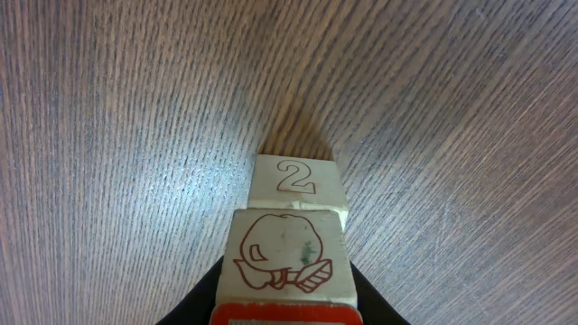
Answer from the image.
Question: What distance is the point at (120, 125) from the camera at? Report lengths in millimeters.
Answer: 107

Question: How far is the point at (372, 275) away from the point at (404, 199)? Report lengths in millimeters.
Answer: 48

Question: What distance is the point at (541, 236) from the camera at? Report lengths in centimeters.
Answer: 13.3

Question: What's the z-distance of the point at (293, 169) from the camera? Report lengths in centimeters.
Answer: 10.5

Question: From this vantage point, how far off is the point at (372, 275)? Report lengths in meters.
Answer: 0.147

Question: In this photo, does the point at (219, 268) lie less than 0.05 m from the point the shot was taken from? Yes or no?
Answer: no

